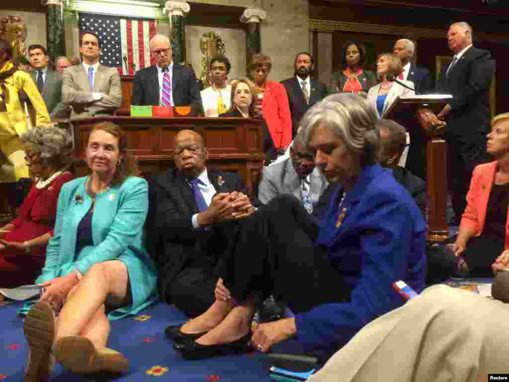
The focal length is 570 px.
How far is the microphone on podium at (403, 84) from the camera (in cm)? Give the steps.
Edges: (387, 76), (414, 89)
Real span ≈ 19.0 cm
Span in the image = √((414 − 387)² + (89 − 76)²) = 30 px
Distance = focal length × real span ÷ span in the image = 570 × 19.0 ÷ 30 = 361.0 cm
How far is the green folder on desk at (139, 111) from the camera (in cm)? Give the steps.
Edges: (130, 111), (152, 111)
Real span ≈ 15.8 cm
Span in the image = 152 − 130 = 22 px
Distance = focal length × real span ÷ span in the image = 570 × 15.8 ÷ 22 = 409.4 cm
